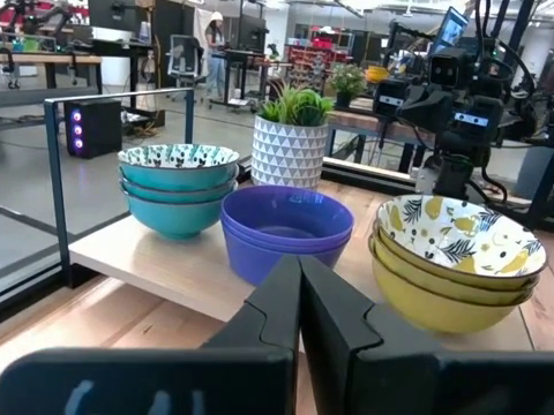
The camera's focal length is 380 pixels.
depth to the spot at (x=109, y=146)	3514 millimeters
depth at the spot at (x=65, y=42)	3490 millimeters
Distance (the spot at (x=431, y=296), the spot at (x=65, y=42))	4197 millimeters
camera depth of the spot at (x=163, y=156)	433 millimeters
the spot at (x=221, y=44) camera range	4409 millimeters
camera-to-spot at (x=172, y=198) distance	342 millimeters
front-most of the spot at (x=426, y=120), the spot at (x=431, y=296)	The spot at (x=431, y=296)
